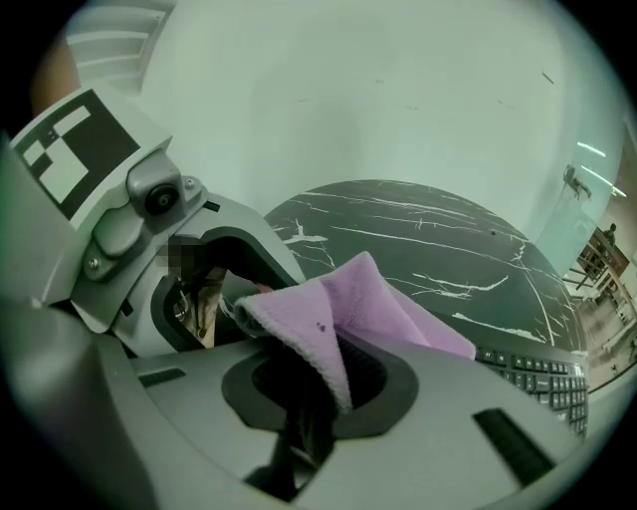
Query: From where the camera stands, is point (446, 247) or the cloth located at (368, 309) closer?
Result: The cloth located at (368, 309).
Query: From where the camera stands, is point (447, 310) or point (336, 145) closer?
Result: Point (447, 310).
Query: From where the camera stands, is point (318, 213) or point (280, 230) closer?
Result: Point (280, 230).
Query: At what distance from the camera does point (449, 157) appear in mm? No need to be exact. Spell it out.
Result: Three hundred ninety-three millimetres.
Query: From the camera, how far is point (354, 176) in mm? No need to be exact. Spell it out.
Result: Five hundred thirty-two millimetres.
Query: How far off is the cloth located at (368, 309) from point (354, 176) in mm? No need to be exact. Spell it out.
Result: Five hundred forty-seven millimetres.
